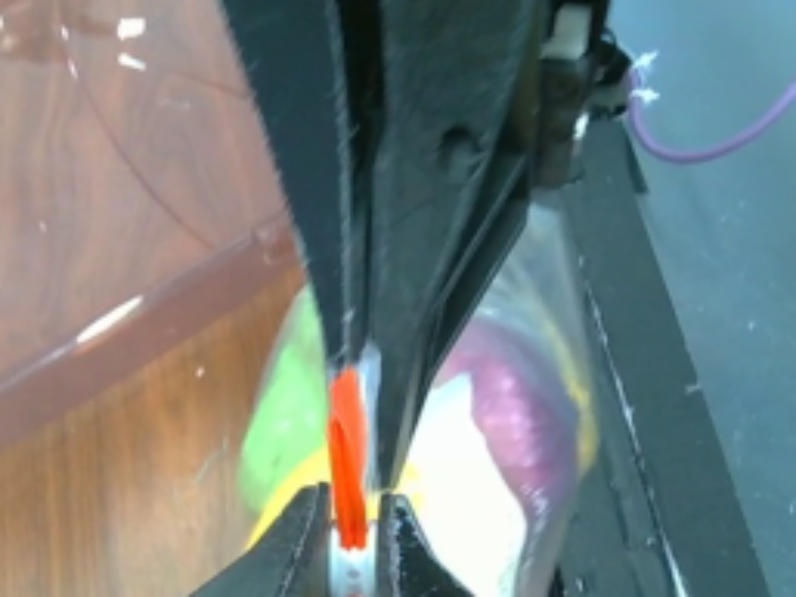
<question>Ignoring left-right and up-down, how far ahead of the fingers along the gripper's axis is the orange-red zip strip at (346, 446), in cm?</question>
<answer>0.6 centimeters</answer>
